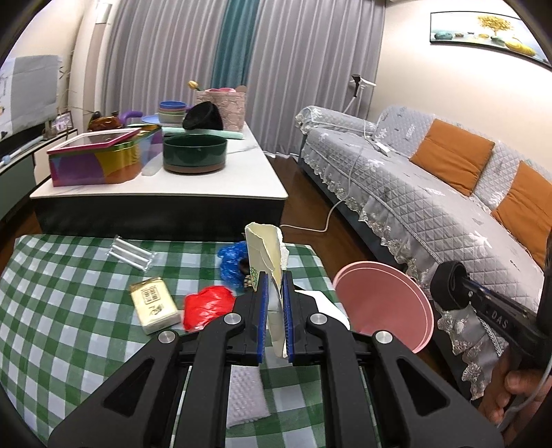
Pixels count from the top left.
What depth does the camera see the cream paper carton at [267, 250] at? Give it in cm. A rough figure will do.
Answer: 13
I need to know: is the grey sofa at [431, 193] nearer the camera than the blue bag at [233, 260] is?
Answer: No.
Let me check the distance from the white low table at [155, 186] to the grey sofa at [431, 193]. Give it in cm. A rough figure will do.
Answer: 82
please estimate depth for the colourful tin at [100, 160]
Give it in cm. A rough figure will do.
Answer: 28
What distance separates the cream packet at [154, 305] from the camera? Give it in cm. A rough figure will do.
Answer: 22
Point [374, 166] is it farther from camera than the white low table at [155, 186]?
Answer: Yes.
